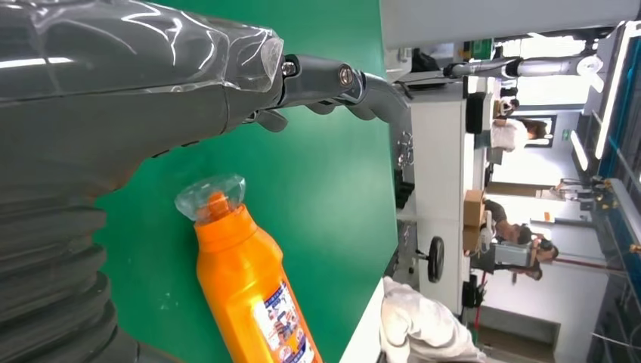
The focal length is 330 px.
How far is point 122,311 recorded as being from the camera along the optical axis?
234 mm

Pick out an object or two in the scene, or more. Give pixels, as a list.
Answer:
- cap [212,198]
